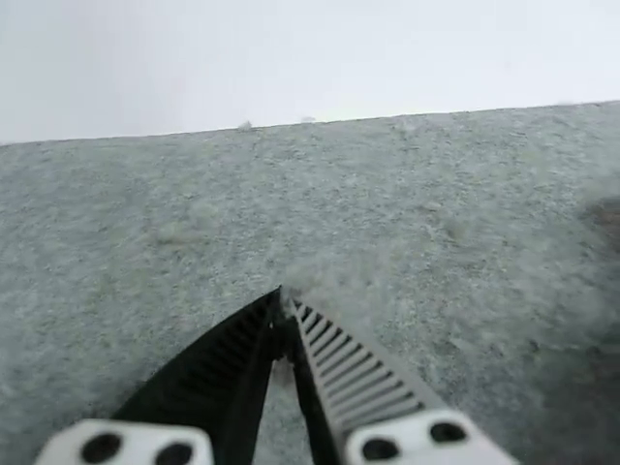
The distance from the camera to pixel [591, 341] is 22.6 centimetres.
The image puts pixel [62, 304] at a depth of 26.0 centimetres.
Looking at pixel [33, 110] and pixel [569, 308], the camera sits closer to pixel [569, 308].
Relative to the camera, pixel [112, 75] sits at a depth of 39.5 centimetres.
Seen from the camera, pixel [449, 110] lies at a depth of 42.9 centimetres.
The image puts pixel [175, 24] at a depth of 37.5 centimetres.
